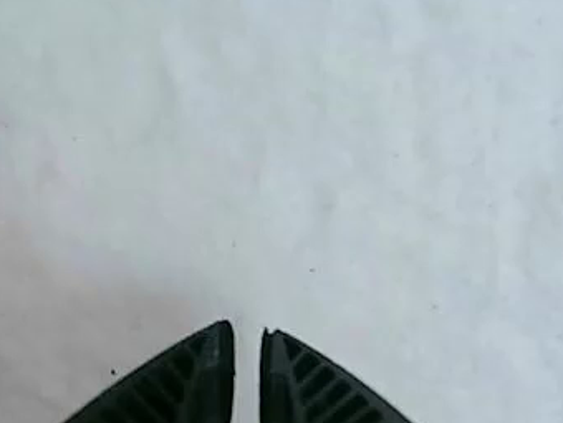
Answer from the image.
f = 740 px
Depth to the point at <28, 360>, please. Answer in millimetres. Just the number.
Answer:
157
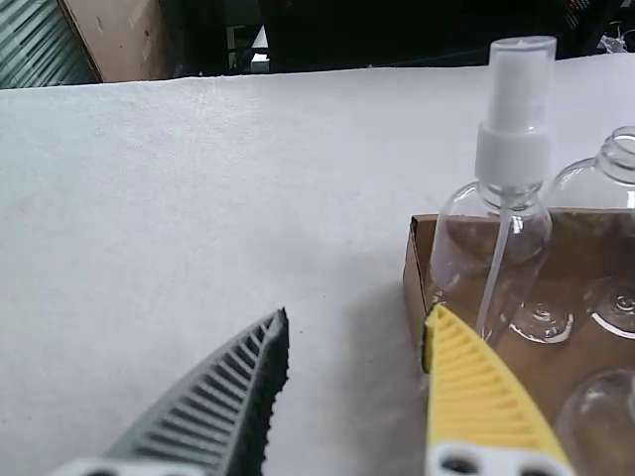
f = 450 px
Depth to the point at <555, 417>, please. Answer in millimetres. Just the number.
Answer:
209
